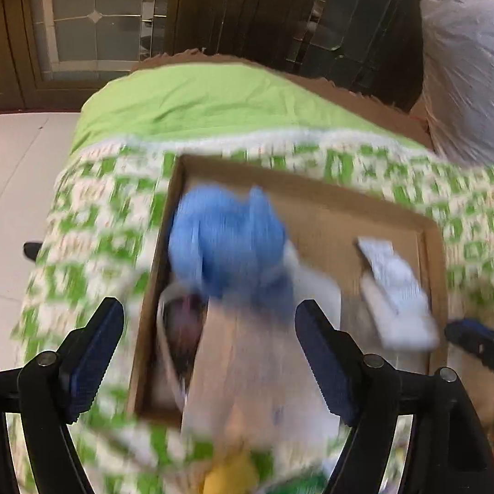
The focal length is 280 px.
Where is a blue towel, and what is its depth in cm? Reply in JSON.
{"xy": [225, 243], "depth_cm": 17.1}
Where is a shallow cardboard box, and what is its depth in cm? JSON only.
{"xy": [325, 217], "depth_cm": 25.6}
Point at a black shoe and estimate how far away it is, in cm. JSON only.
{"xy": [31, 247], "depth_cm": 67.1}
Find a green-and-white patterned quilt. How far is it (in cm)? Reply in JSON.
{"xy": [144, 472], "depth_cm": 14.2}
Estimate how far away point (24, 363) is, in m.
0.17
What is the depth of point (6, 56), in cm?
73.5
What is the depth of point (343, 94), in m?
0.50
